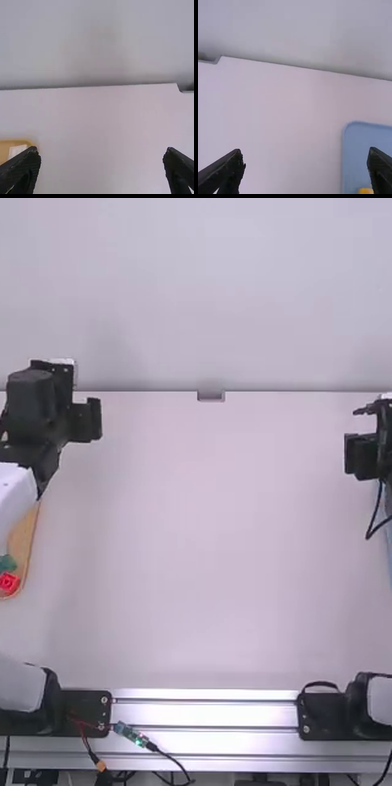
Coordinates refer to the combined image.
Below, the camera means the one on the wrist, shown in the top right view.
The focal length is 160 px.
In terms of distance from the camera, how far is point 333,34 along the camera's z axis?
355mm

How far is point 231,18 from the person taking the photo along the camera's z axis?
1.199ft

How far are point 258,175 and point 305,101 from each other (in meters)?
0.179

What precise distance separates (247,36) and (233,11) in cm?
6.3

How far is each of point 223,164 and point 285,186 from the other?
0.237 m

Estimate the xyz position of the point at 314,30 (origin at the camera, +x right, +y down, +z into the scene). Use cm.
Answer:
(4.3, -14.9, 35.5)

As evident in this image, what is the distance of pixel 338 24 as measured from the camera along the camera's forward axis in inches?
13.09

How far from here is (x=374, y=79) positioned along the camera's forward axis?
1.360 ft

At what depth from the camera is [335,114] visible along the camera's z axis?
0.354 meters

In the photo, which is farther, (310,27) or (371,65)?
(371,65)

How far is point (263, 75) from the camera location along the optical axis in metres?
0.404

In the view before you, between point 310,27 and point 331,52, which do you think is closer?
point 310,27

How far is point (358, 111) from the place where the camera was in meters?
0.360

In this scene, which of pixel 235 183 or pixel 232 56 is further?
pixel 232 56

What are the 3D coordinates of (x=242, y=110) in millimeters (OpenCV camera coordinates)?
(-114, 29, 350)

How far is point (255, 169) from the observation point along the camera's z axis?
28.8 centimetres

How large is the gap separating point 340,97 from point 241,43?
0.287m

